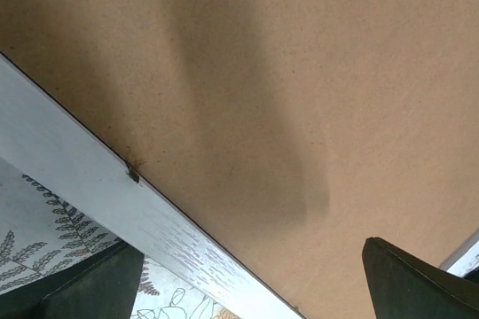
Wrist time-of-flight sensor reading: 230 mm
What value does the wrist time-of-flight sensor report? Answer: The wrist time-of-flight sensor reports 230 mm.
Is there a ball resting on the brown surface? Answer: No, there isn't.
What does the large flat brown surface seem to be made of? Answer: Fibreboard or cardboard
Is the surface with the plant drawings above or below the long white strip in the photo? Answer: Below
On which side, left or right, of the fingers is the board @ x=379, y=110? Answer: right
